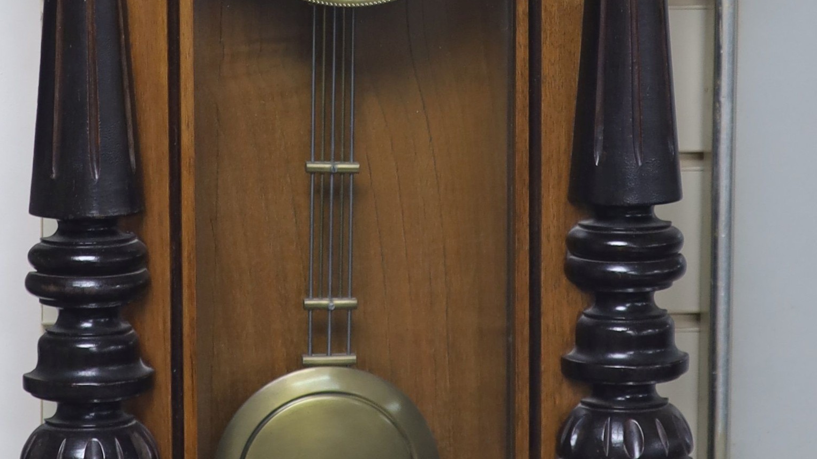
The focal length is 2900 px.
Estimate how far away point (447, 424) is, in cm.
172.5
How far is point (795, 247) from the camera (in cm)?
187.6
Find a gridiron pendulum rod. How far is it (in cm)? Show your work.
Position in the image: (329, 181)
Opposite edges: (329, 361), (333, 6)
Size in pixels = √((333 − 329)² + (361 − 6)²) = 355 px
True size ≈ 21.0 cm
Depth = focal length × true size ÷ size in pixels = 2900 × 21.0 ÷ 355 = 171.5 cm
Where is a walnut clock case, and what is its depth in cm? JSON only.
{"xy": [349, 76], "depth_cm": 171.2}
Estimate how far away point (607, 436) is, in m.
1.671
